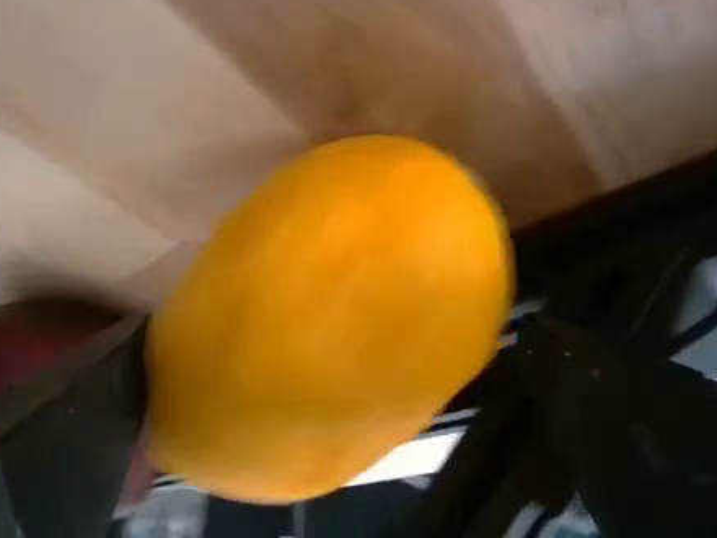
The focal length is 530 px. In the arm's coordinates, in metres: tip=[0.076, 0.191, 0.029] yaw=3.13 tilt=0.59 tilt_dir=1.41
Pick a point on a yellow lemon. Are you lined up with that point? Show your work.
Yellow lemon: at (328, 318)
Spot straight below the gripper: (350, 335)
Error right in the picture ≈ -0.004 m
Error up in the picture ≈ 0.018 m
Picture right, in the arm's axes = (cos(yaw), sin(yaw)) = (cos(3.13), sin(3.13)) = (-1.000, 0.012)
Picture up, in the arm's axes = (-sin(yaw), cos(yaw)) = (-0.012, -1.000)
Move = error right · picture right + error up · picture up = -0.004 · (-1.000, 0.012) + 0.018 · (-0.012, -1.000) = (0.004, -0.018) m
Goal = tip + move = (0.076, 0.191) + (0.004, -0.018) = (0.080, 0.173) m
Length of the move = √(0.004² + (-0.018)²) = 0.018 m
Lined up (within 0.02 m)? 0.018 < 0.02, so yes
